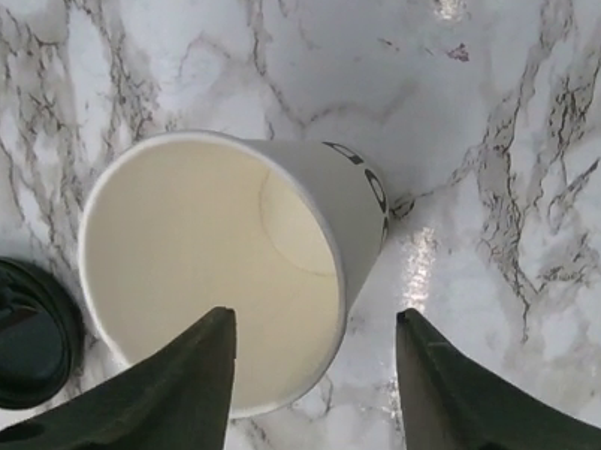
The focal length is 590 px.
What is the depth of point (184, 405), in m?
0.096
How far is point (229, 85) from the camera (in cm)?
27.3
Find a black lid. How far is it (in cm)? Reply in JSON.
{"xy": [3, 328], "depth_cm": 34.2}
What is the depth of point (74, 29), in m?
0.291
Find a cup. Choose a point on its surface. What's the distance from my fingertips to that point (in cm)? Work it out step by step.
Where the fingertips would meet: pixel (313, 320), depth ≈ 14.9 cm
Cup: pixel (266, 230), depth ≈ 28.7 cm
Ahead = object depth − fingertip depth = 28.7 − 14.9 = 13.8 cm
Right of the fingertips ≈ -2.9 cm
Down from the fingertips ≈ -2.6 cm
Distance = √(ahead² + right² + down²) = √(13.8² + (-2.9)² + (-2.6)²) = 14.3 cm
